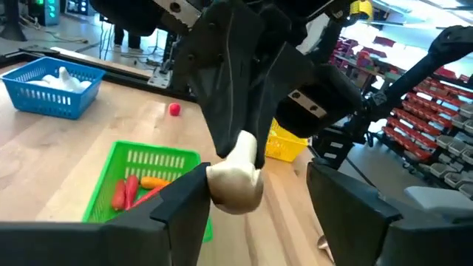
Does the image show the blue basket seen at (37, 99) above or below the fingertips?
The blue basket seen at (37, 99) appears above the fingertips in the image.

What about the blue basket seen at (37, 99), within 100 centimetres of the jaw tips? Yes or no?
yes

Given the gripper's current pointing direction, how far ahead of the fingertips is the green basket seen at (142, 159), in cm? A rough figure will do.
20 centimetres along the approach axis.

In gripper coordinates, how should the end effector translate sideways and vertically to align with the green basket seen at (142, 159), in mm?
You'd move 142 millimetres left and 87 millimetres down.

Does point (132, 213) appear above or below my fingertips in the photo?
Point (132, 213) appears below the fingertips in the photo.

